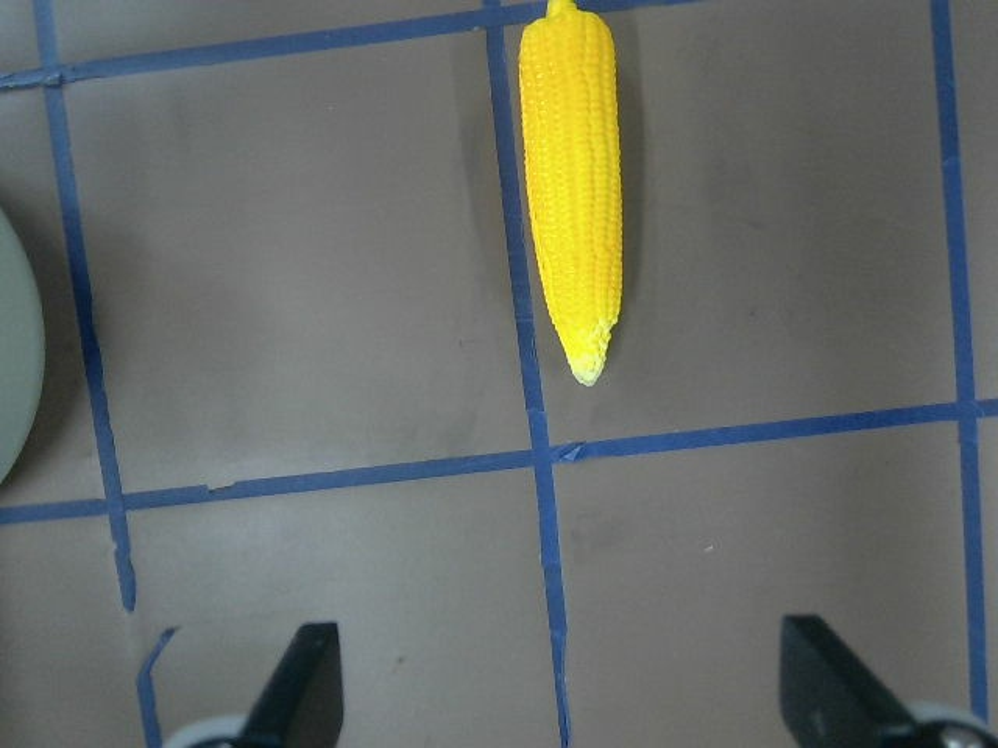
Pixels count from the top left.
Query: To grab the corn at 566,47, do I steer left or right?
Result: right
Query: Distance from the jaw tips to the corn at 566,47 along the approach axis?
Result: 200 mm
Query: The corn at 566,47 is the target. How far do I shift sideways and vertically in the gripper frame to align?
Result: right: 16 mm and up: 193 mm
